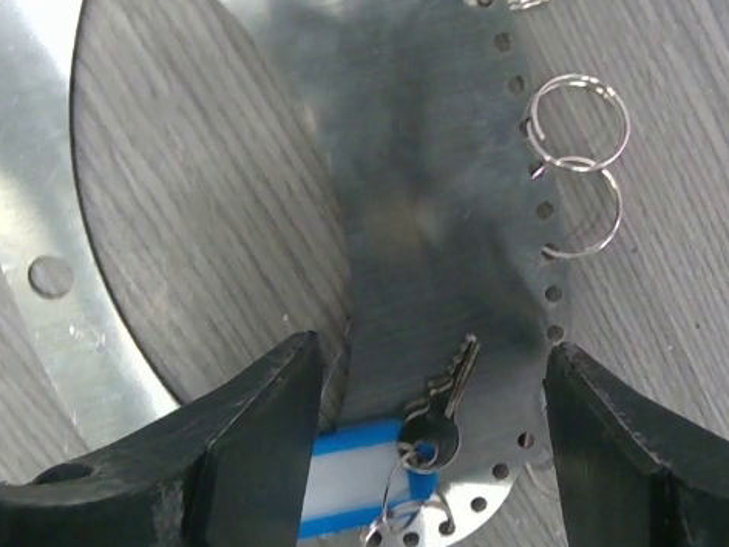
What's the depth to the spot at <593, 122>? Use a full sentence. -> From where the picture was taken, the spot at <593, 122> is about 5.9 inches away.
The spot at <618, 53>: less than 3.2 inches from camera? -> no
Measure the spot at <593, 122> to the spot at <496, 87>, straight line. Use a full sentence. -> In the real scene, the spot at <593, 122> and the spot at <496, 87> are separated by 1.0 inches, point to point.
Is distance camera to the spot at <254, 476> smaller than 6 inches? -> yes
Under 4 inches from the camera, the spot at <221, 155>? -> no
